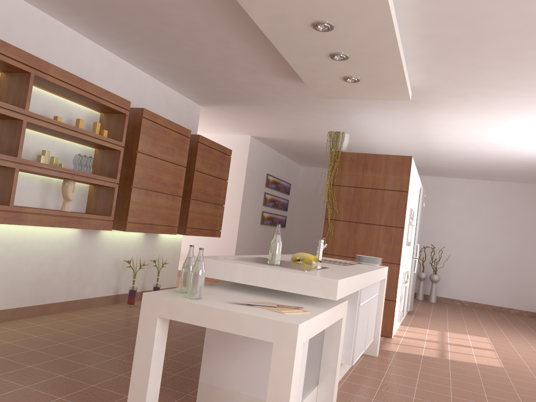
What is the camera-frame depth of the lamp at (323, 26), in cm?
303.3
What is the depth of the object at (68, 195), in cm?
388.4
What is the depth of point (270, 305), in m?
2.12
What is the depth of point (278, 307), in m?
2.13
